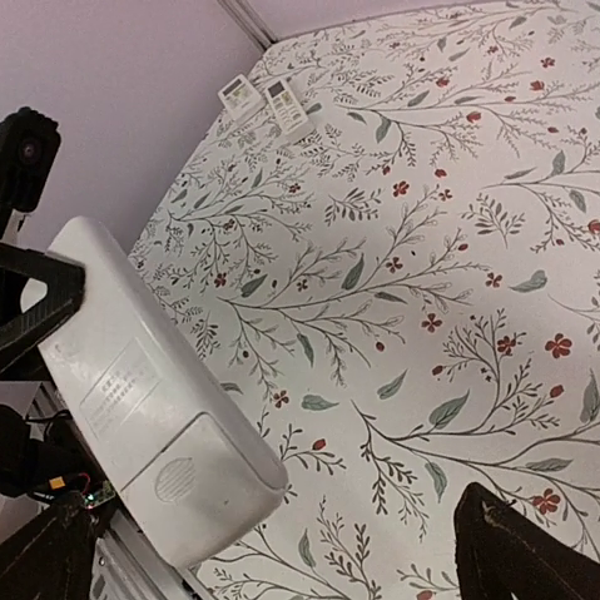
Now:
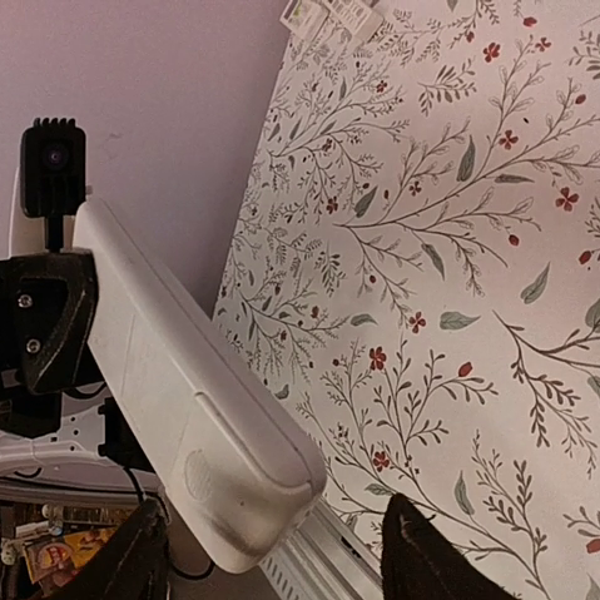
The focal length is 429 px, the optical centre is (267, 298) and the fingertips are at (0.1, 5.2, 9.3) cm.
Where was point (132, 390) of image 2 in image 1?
[101, 400]
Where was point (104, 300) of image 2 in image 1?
[89, 313]
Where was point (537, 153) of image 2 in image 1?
[416, 281]
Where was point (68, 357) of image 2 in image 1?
[9, 353]
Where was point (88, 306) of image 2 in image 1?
[65, 313]
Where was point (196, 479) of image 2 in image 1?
[171, 482]
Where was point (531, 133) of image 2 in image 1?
[415, 264]
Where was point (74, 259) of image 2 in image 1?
[64, 267]
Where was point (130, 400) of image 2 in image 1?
[95, 409]
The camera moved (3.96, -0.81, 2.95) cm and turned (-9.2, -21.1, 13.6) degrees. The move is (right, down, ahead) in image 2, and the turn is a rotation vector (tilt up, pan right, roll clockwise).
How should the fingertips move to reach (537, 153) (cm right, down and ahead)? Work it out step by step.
In image 1: (416, 281)
Lens distortion: too large to triangulate
Estimated depth ≈ 21.4 cm
Right of the camera ≈ 16.4 cm
Down from the camera ≈ -8.8 cm
From the fingertips = (right, down, depth) − fingertips = (16.4, -8.8, 21.4) − (0.1, 5.2, 9.3) = (16.3, -14.0, 12.1) cm
Between the fingers? no
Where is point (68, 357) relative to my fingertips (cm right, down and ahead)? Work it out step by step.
In image 1: (9, 353)
Lens distortion: too large to triangulate
Estimated depth ≈ 16.0 cm
Right of the camera ≈ -8.1 cm
Down from the camera ≈ 2.4 cm
From the fingertips = (right, down, depth) − fingertips = (-8.1, 2.4, 16.0) − (0.1, 5.2, 9.3) = (-8.2, -2.8, 6.7) cm
Between the fingers? no
